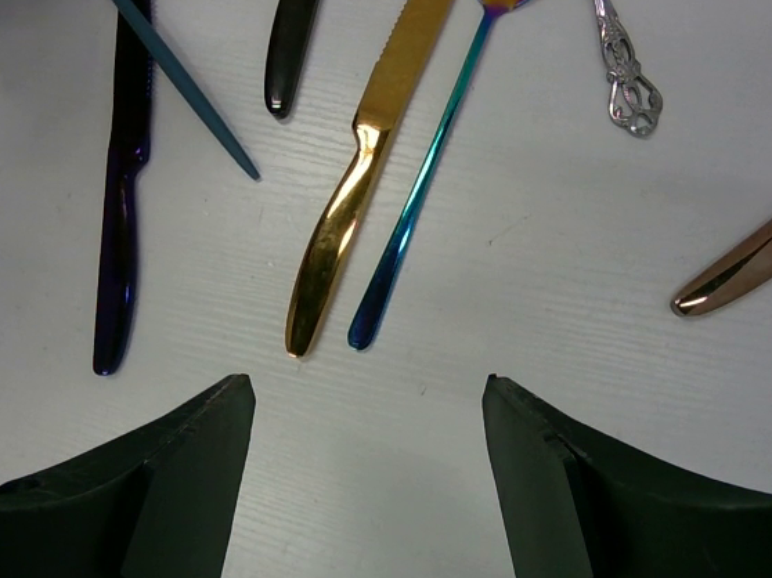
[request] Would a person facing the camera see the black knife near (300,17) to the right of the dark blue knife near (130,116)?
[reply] no
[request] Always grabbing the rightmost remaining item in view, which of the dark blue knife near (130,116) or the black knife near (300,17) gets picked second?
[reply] the dark blue knife
